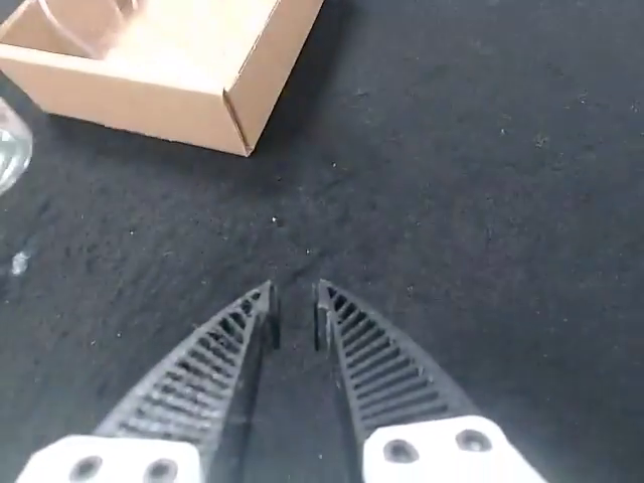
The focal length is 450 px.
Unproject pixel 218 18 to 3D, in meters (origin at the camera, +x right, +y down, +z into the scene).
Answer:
(-0.078, -0.156, 0.318)

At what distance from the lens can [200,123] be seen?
0.795 ft

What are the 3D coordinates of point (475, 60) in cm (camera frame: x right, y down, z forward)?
(8.4, -10.5, 26.4)

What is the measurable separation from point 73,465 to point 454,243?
176 millimetres

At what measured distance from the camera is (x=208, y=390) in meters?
0.094

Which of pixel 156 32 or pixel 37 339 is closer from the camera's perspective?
pixel 37 339

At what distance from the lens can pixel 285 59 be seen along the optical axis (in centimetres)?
27.0

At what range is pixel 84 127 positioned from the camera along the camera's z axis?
0.287 meters

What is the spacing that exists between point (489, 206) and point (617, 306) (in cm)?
6.8

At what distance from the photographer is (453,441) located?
7.9 cm

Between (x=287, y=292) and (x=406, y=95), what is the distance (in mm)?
133

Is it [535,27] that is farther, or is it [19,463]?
[535,27]

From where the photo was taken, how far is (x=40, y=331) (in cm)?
22.3

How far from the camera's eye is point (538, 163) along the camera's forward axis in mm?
228

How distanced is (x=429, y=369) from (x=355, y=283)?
0.374 feet

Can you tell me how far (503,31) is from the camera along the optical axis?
10.69 inches

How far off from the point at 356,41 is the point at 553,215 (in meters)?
0.160

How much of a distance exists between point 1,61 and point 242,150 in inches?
5.54

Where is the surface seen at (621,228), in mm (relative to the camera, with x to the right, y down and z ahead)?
(133, -6, 207)

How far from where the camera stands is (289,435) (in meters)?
0.191
